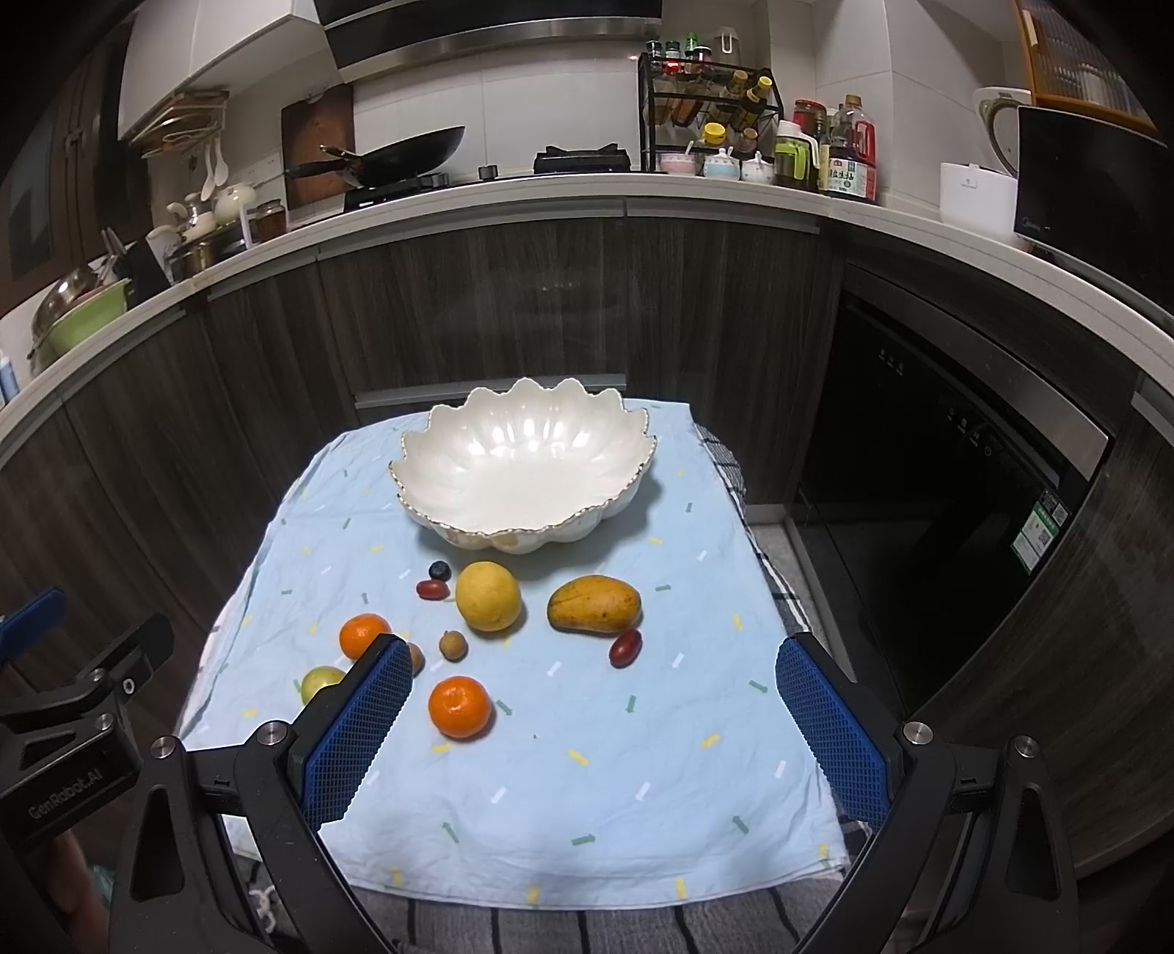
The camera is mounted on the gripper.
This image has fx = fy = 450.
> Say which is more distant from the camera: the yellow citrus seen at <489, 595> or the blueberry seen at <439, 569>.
the blueberry
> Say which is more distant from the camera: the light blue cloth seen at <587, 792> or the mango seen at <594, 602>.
the mango
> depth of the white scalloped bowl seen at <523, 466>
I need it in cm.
54.0cm
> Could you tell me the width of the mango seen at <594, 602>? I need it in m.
0.049m
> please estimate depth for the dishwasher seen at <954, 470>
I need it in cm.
44.5cm
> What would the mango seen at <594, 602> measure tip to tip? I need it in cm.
7.5cm
